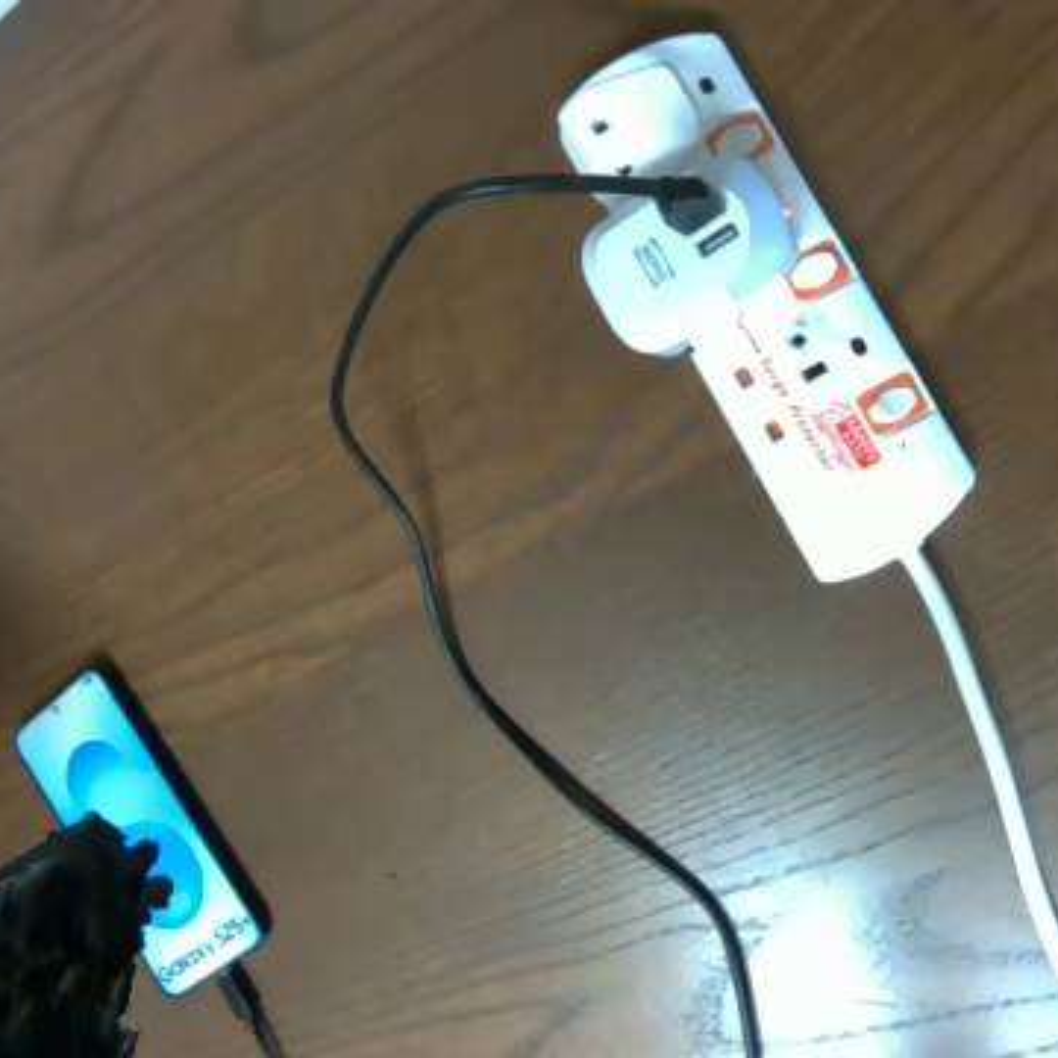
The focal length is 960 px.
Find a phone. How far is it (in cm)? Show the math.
Position in the image: (92, 747)
Opposite edges: (58, 692), (225, 965)
Apparent size = √((225 - 58)² + (965 - 692)²) = 320 px
Actual size ≈ 15.7 cm
Distance from the camera = focal length · actual size / apparent size = 960 · 15.7 / 320 = 47.1 cm
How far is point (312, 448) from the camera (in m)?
0.427
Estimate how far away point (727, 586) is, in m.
0.376
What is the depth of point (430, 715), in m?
0.420
